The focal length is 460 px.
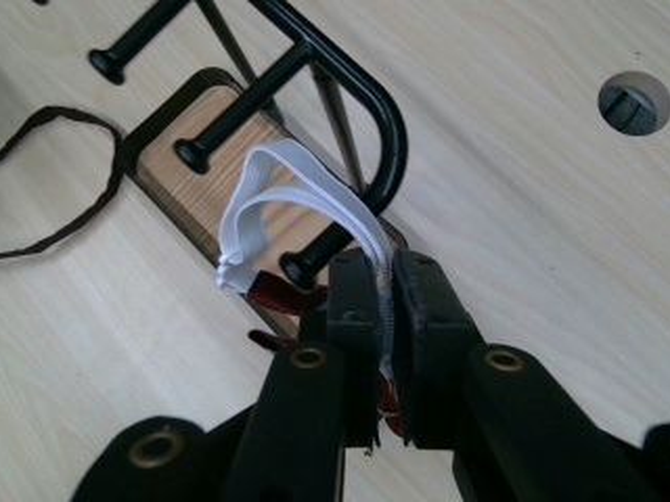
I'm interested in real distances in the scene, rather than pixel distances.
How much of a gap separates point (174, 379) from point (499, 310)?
223mm

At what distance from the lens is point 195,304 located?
31.8 centimetres

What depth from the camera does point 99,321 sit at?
322 millimetres

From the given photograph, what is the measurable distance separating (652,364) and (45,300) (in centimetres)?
41.4

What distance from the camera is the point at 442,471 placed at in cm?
28.6

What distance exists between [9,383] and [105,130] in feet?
0.64

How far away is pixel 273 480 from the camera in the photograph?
0.161ft

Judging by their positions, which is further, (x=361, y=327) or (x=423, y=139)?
(x=423, y=139)

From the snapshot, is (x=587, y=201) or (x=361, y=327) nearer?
(x=361, y=327)

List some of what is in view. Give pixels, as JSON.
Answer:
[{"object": "white strap", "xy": [296, 199]}]

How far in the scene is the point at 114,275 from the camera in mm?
327

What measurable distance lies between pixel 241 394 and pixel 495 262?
19.2cm

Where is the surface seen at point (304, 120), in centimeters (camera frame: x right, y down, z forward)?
(-2.2, -9.6, 33.5)

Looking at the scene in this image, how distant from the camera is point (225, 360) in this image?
310 mm

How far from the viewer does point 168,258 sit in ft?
1.07

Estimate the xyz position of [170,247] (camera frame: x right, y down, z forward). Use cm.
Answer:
(-11.8, -0.2, 32.6)

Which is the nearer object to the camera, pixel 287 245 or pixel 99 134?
pixel 287 245

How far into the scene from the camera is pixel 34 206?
1.123 ft
